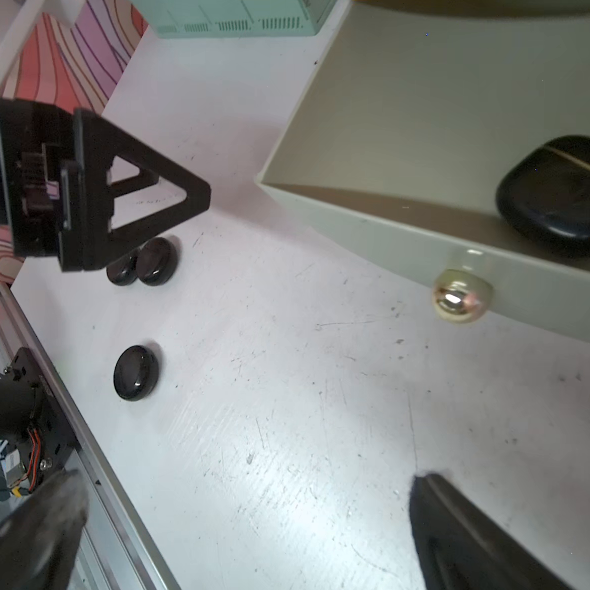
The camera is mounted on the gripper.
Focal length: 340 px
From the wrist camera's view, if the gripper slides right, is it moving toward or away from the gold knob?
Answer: toward
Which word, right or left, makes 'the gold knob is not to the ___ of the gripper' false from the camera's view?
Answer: right
